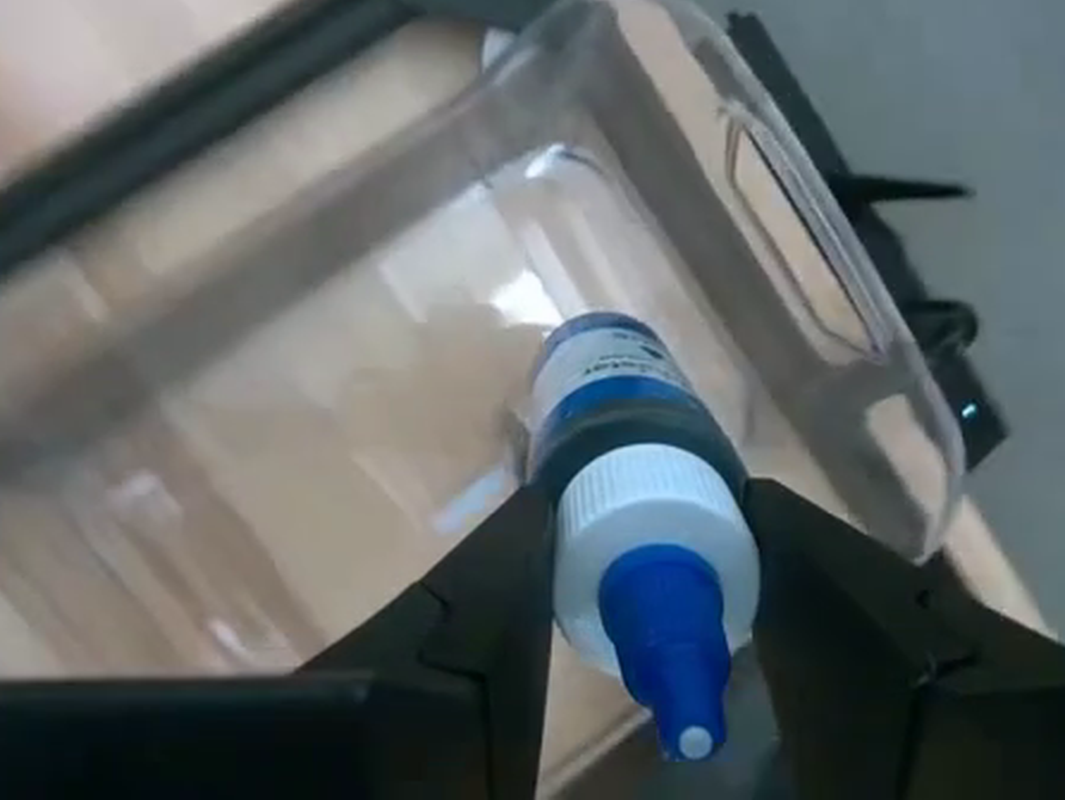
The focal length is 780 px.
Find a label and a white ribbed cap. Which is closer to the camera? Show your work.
Label: pixel (605, 354), depth ≈ 13.5 cm
White ribbed cap: pixel (645, 497), depth ≈ 9.0 cm
Depths: 9.0 < 13.5
Answer: white ribbed cap
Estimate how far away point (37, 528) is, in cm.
26.3
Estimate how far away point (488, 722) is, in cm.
6.1
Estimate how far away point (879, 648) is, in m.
0.065
